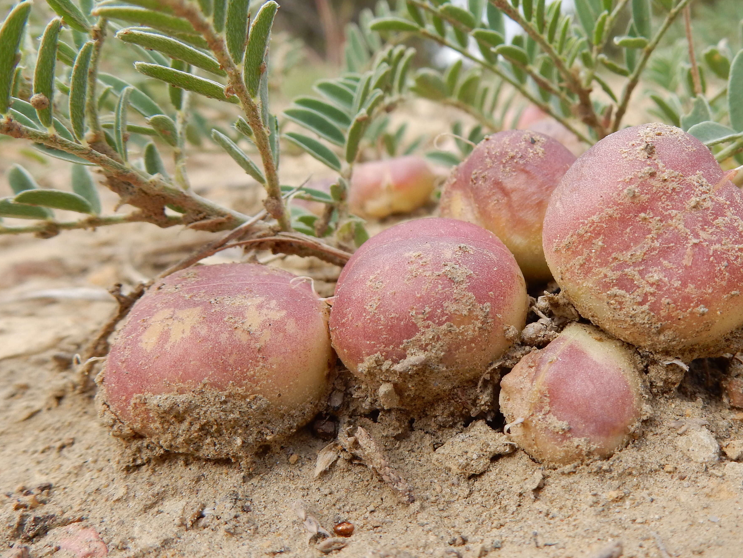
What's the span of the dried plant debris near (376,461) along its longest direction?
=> 0.4 in
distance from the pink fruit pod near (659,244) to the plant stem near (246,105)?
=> 1.6 in
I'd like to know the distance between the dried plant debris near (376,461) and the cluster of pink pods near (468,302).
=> 0.7 in
